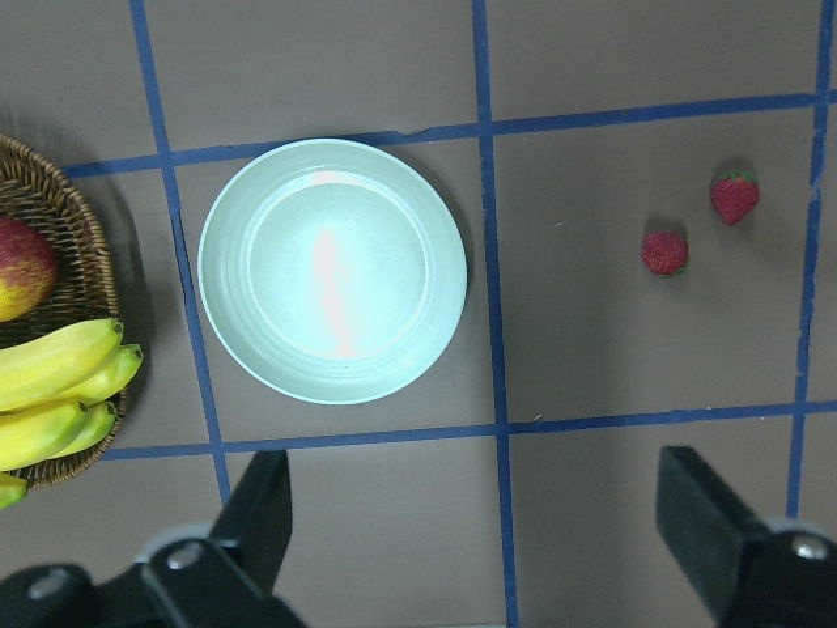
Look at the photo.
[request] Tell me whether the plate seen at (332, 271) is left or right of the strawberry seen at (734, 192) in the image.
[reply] Left.
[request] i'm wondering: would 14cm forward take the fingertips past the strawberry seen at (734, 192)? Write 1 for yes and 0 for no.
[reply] 0
